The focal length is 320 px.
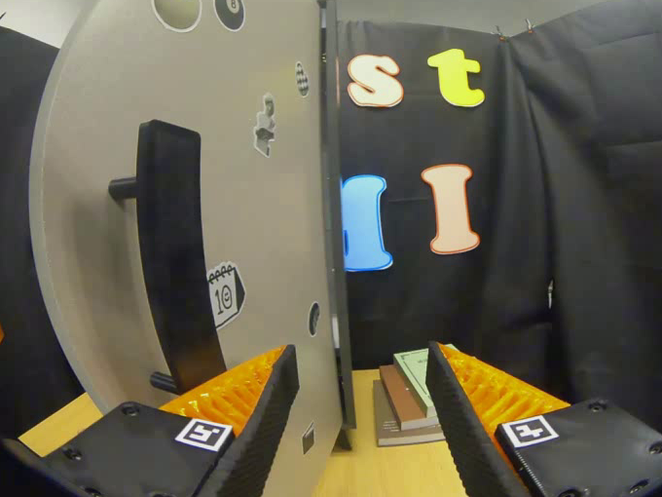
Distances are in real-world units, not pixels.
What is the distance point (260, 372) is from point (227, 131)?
6.88 inches

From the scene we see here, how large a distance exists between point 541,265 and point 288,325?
85.6 centimetres

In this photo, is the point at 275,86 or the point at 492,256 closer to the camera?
the point at 275,86

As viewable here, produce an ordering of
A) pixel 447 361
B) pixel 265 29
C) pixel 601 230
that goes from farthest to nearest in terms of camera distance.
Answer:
pixel 601 230 → pixel 265 29 → pixel 447 361

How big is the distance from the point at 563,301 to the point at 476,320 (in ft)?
0.959

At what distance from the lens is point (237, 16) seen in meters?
0.174

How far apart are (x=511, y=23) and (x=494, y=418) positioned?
4.847 ft

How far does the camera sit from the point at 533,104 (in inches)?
29.80

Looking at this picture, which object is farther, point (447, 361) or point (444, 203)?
point (444, 203)

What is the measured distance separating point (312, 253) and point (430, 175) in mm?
651

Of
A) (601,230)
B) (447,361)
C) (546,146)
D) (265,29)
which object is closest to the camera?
(447,361)

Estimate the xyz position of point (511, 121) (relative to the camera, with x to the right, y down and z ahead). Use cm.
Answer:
(59.3, -46.7, 81.8)

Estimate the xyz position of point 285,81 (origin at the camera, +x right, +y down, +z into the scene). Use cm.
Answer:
(-5.0, -19.0, 27.2)

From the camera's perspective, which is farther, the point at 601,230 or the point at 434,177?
the point at 434,177

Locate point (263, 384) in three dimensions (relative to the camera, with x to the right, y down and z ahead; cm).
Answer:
(-2.8, 6.3, 11.4)

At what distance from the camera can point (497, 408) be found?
8.0cm

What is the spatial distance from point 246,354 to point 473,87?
1.080m

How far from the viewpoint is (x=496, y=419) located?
0.075m

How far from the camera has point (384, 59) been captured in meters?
0.831

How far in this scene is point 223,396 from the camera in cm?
10.1

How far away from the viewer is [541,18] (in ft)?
2.070

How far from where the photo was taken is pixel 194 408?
0.090 metres

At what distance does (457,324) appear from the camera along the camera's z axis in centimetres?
91.5
